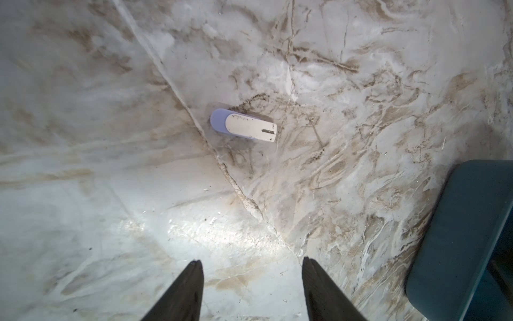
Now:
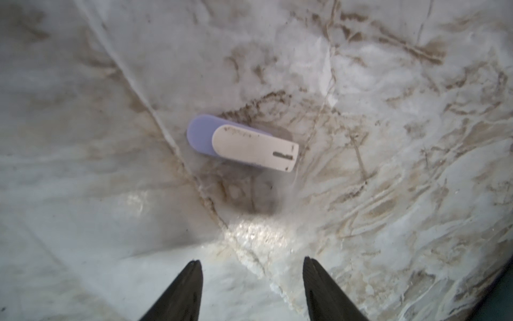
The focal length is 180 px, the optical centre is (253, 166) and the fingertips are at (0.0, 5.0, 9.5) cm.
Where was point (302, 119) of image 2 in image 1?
[277, 110]
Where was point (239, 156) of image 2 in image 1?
[242, 133]
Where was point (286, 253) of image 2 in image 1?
[276, 201]
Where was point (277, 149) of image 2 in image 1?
[264, 127]
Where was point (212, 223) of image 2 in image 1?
[226, 181]
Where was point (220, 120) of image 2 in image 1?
[229, 111]
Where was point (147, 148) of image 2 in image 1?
[185, 131]
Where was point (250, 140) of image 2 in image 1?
[247, 122]
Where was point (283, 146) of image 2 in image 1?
[267, 125]
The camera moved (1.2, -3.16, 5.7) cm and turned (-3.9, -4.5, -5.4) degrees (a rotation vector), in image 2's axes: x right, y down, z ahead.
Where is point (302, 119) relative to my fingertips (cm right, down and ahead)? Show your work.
In image 1: (277, 110)
Lens distortion: small, but non-square pixels can throw off triangulation
Depth by eye ≈ 10.2 cm
Right of the camera ≈ 2.7 cm
Down from the camera ≈ -2.5 cm
Offset = (right, down, depth) - fingertips = (2.7, -2.5, 10.2) - (0.0, 5.0, 9.5) = (2.7, -7.5, 0.7) cm
Between the fingers? no
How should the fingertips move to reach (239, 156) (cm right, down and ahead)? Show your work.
In image 1: (242, 133)
Lens distortion: small, but non-square pixels can throw off triangulation
Depth by eye ≈ 8.9 cm
Right of the camera = (x - centre x) * depth / focal length = (239 - 253) * 8.9 / 180 = -0.7 cm
Down from the camera = (y - centre y) * depth / focal length = (156 - 166) * 8.9 / 180 = -0.5 cm
Offset = (right, down, depth) - fingertips = (-0.7, -0.5, 8.9) - (0.0, 5.0, 9.5) = (-0.7, -5.5, -0.6) cm
Between the fingers? no
